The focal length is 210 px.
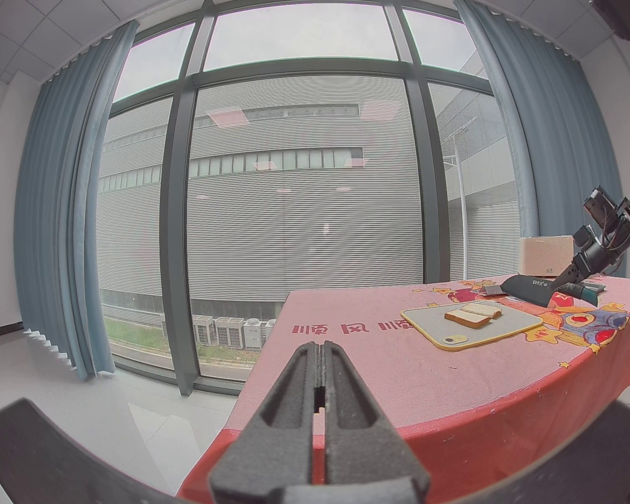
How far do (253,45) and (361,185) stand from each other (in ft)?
4.30

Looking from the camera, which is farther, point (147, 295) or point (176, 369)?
point (147, 295)

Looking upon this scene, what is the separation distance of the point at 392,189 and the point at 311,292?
803mm

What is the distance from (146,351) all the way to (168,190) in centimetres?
113.5

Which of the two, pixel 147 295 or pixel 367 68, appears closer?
pixel 367 68

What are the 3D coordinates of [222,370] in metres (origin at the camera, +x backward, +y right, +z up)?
(-1.245, -0.597, -0.780)

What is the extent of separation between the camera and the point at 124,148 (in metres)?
1.12

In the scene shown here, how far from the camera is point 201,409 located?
0.97 metres

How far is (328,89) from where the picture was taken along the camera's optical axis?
1112 millimetres

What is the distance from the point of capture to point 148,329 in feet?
3.92

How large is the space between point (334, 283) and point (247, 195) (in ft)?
2.31

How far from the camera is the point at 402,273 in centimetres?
118.1

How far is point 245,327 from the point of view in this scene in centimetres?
122.2

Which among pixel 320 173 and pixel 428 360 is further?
pixel 320 173

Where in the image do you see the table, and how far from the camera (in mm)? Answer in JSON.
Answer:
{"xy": [379, 370], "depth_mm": 261}

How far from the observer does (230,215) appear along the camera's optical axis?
46.38 inches

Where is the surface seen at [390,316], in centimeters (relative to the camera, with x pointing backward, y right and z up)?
(-45.3, 16.7, -14.5)

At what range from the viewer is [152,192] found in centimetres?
113.9
